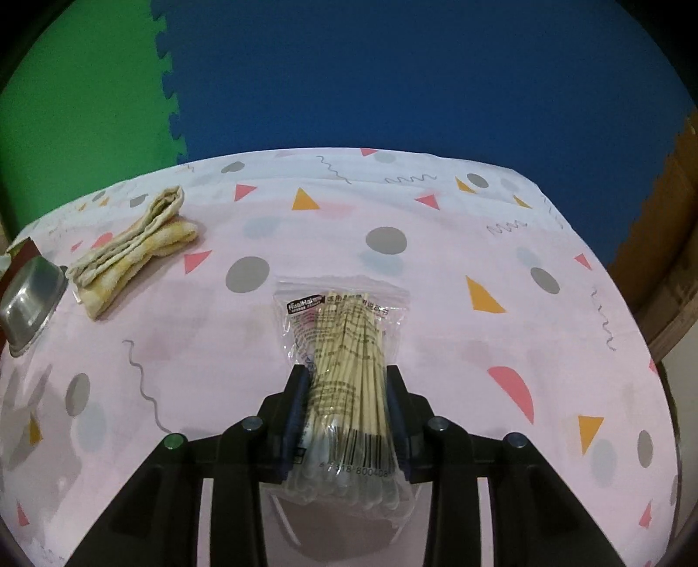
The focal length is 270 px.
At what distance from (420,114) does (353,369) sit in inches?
13.96

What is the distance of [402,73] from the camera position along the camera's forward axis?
25.0 cm

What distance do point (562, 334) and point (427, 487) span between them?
0.471 feet

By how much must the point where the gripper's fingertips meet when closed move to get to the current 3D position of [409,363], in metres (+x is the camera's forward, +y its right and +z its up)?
(0.004, 0.033, 0.004)

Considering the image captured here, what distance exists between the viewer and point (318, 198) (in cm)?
23.7

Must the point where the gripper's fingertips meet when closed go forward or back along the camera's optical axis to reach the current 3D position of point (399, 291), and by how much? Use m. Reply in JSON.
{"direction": "forward", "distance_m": 0.036}

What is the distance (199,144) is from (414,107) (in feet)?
1.04

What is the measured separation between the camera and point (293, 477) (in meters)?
0.08

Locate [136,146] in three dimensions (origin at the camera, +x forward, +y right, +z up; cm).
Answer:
(29.1, -34.7, 25.9)

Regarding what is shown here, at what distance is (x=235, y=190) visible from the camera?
251 millimetres

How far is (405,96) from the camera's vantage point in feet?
0.90

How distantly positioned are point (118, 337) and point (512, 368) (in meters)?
0.25

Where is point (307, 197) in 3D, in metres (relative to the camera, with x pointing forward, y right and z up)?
(0.237, -0.034, 0.098)

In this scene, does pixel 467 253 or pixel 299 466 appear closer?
pixel 299 466

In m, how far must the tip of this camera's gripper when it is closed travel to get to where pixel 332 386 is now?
0.03

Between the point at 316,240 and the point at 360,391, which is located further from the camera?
the point at 316,240

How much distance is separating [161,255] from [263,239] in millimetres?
90

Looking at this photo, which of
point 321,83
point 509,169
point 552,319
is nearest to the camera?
point 552,319

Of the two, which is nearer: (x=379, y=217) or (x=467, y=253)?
(x=467, y=253)

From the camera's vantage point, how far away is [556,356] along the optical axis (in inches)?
5.27

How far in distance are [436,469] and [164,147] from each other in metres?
0.50

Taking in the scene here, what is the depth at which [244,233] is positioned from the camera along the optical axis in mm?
202

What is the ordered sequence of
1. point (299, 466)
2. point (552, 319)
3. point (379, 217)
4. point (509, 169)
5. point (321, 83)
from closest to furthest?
point (299, 466)
point (552, 319)
point (379, 217)
point (321, 83)
point (509, 169)

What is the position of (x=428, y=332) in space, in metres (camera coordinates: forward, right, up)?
(0.146, 0.048, -0.017)

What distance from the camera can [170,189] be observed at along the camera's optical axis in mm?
173

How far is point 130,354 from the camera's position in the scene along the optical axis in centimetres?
12.7

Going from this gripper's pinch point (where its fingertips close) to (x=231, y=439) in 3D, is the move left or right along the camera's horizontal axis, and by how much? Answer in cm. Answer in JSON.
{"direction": "left", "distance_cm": 3.5}
